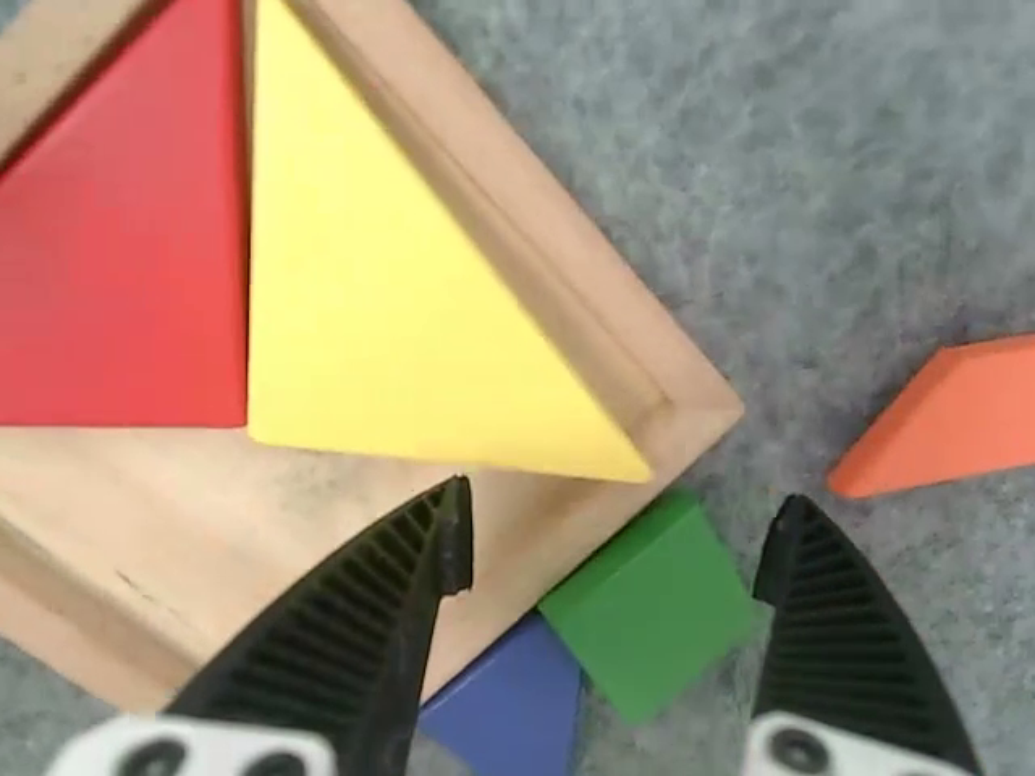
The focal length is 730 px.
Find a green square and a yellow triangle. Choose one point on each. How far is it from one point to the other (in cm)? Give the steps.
Green square: at (655, 607), depth: about 14.7 cm
Yellow triangle: at (393, 346), depth: about 12.8 cm
Gap across the image: about 7.1 cm
Depth gap = 14.7 - 12.8 = 1.9 cm
Total distance = sqrt(gap across the image^2 + depth gap^2) = sqrt(7.1^2 + 1.9^2) = 7.3 cm
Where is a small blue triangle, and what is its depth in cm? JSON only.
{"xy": [505, 715], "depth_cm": 15.7}
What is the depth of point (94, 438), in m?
0.131
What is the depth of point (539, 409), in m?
0.133
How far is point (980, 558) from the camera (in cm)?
17.2
